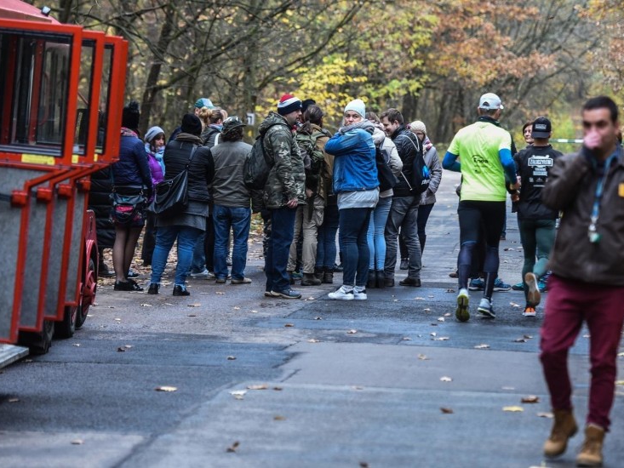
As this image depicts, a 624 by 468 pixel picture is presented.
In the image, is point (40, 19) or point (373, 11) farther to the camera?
point (373, 11)

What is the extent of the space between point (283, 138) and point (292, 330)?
13.9 feet

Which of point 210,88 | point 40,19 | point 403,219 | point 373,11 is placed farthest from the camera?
point 373,11

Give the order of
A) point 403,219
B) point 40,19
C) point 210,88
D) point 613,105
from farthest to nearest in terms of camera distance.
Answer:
1. point 210,88
2. point 403,219
3. point 40,19
4. point 613,105

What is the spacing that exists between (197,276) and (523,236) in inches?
248

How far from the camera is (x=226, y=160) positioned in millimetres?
26061

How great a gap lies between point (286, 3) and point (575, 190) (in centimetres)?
3093

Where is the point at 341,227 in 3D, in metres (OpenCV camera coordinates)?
(0.31, -0.07, 23.56)

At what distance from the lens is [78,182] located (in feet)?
54.8

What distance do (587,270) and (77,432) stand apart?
311 centimetres

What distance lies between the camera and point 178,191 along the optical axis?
24.5 metres

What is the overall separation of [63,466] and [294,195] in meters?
12.4

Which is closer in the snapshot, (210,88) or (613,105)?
(613,105)

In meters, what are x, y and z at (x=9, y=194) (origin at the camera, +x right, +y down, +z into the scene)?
(-1.80, -0.24, 13.37)

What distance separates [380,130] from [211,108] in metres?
3.34

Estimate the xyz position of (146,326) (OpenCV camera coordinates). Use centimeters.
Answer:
(-150, 84, 2043)

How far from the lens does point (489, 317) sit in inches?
838

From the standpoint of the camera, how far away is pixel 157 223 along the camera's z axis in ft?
82.0

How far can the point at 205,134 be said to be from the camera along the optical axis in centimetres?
2698

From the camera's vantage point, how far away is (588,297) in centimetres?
1137

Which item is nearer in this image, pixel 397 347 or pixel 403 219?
pixel 397 347

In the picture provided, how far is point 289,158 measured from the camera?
23696 mm

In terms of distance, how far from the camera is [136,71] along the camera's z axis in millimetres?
58543
